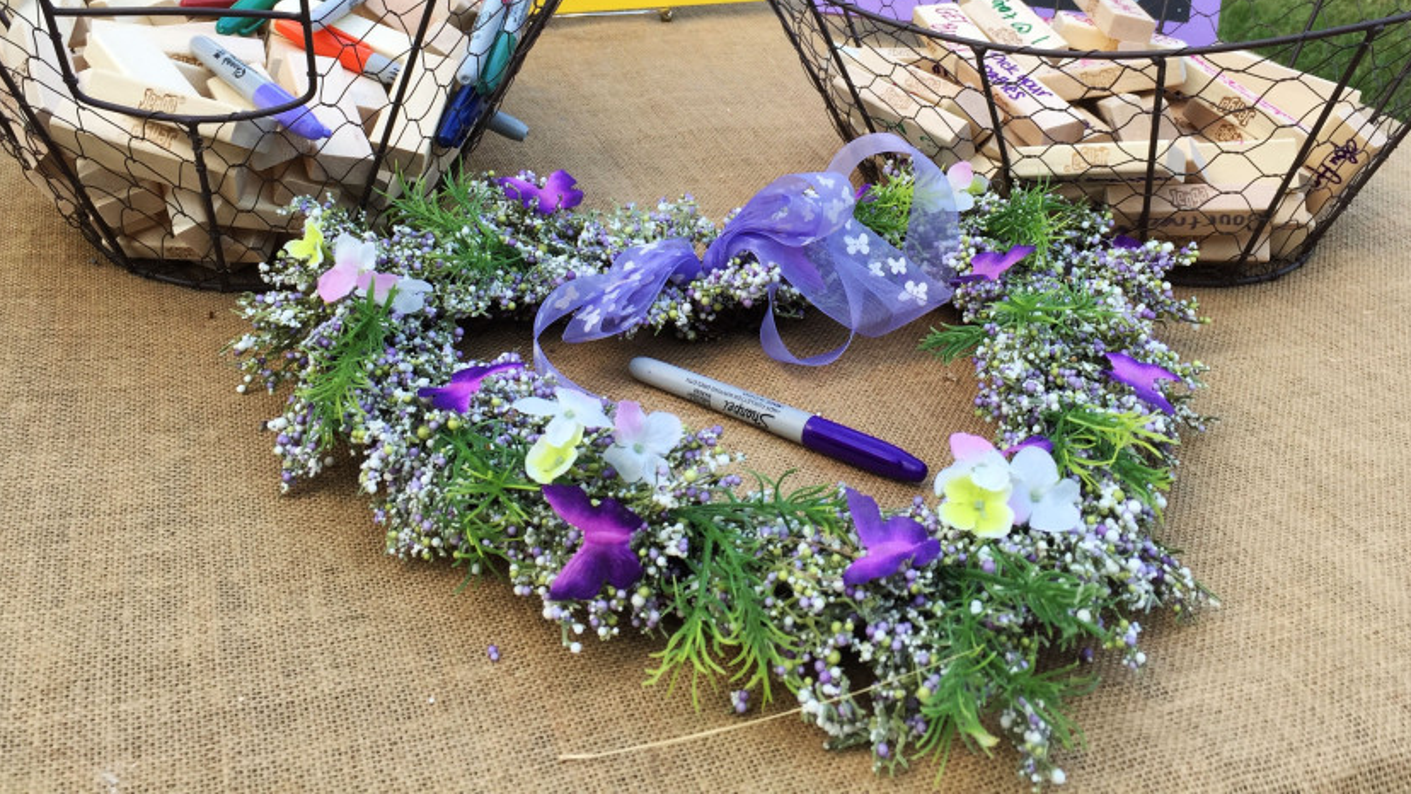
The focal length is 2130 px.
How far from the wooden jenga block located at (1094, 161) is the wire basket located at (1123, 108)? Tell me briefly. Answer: ~5.5 cm
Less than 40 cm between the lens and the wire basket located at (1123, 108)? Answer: No.
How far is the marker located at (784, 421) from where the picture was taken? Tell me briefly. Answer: That's 77.4 cm.
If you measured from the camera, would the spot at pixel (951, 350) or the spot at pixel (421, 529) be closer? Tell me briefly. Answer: The spot at pixel (421, 529) sits closer.
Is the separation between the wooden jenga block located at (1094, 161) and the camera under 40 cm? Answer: No.
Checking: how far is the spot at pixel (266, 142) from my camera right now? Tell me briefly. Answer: Somewhere near 81.3 cm.
